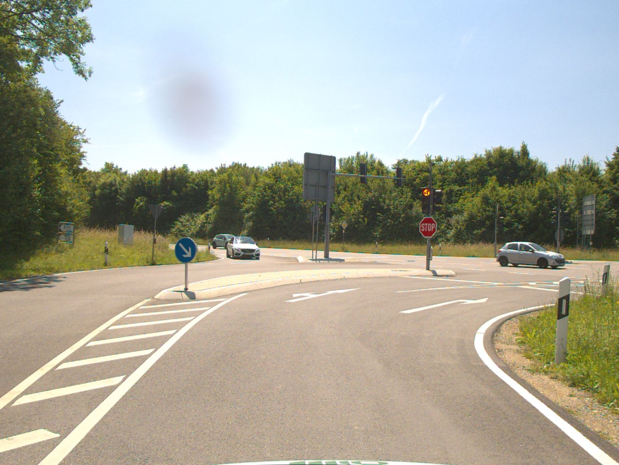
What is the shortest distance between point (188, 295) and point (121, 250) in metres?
18.6

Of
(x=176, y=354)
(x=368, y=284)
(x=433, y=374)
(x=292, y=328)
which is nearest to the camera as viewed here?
(x=433, y=374)

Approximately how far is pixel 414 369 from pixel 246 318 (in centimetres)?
464

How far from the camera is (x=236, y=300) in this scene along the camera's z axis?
14063mm

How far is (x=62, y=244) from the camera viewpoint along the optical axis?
29067mm

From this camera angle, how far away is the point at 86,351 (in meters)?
7.82

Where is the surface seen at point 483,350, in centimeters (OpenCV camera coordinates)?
(230, 148, 827)

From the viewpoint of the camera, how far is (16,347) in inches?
315

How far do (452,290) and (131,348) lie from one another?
12161mm

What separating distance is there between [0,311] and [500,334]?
899cm

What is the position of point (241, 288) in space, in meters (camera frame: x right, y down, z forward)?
(-1.81, 1.44, 16.83)

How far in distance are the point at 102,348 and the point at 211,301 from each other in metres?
6.16

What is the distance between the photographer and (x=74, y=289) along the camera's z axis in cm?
1634

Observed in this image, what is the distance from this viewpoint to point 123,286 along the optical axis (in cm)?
1775

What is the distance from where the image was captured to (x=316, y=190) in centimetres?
4159

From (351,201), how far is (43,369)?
71.8 metres

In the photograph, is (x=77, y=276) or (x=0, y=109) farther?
(x=0, y=109)

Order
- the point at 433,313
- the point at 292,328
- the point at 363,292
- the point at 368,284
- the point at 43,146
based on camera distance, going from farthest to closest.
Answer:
the point at 43,146, the point at 368,284, the point at 363,292, the point at 433,313, the point at 292,328

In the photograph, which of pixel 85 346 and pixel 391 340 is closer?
pixel 85 346

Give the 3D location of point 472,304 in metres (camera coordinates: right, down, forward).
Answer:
(3.68, 1.55, 14.15)

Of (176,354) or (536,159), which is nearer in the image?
(176,354)

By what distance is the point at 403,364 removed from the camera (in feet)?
23.8

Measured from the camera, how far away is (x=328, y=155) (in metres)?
42.1
